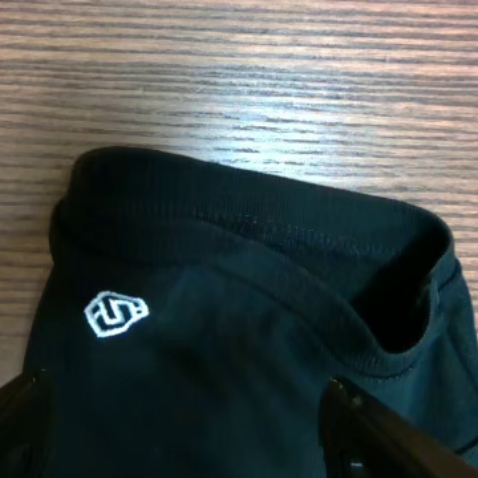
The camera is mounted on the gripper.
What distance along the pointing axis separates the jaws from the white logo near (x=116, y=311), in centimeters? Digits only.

4.5

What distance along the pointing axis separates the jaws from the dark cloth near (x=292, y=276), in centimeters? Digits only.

5.3

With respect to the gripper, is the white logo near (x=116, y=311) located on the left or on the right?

left

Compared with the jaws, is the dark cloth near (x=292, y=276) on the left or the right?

right

